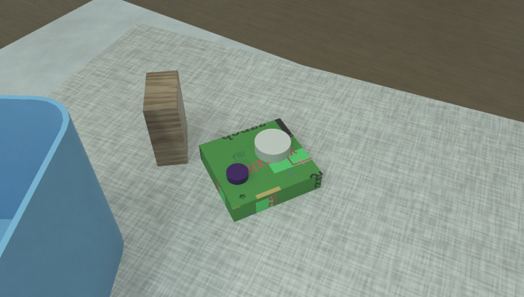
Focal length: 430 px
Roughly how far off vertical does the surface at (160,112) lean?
Around 1°.

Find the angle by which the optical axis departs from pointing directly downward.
Around 44°.

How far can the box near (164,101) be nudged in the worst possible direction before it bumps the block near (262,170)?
Around 14mm.

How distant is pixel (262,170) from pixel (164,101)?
Around 117mm.

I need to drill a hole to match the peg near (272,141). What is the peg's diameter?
Around 37mm.

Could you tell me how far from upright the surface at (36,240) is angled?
Around 0°.

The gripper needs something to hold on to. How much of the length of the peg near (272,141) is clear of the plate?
Around 12mm.

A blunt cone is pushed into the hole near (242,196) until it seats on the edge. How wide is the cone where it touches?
Around 6mm.

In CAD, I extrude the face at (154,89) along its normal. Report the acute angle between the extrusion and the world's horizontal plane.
Around 90°.

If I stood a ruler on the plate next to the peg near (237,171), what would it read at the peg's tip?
Around 7mm.

